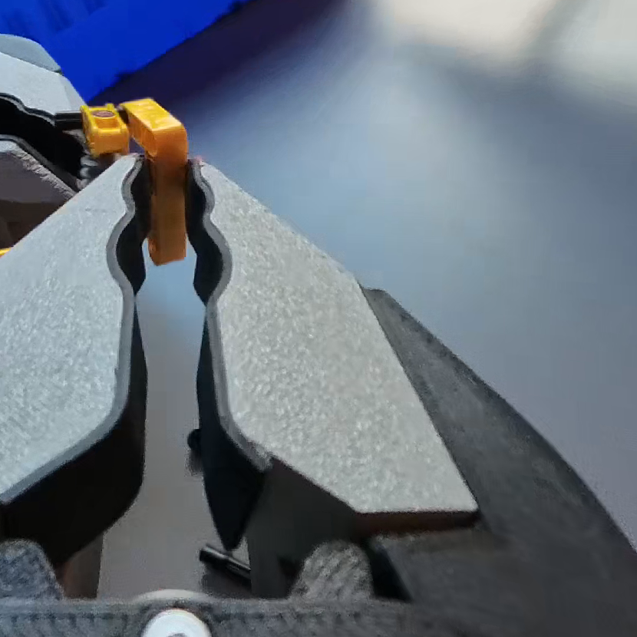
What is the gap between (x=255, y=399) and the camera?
80 mm

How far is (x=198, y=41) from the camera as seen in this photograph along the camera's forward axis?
37.9cm

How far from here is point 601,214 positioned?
0.222 m

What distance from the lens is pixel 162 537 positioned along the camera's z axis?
191 mm

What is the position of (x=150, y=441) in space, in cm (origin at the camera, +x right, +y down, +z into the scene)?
(-6.1, 4.1, 21.2)

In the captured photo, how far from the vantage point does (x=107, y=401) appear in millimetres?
74

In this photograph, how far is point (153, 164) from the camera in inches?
5.25

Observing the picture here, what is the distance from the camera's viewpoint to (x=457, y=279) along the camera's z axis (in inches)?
8.68

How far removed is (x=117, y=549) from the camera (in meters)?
0.193

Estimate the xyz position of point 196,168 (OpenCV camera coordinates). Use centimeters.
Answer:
(-2.7, -3.2, 12.4)

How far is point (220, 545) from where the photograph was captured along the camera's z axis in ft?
0.610
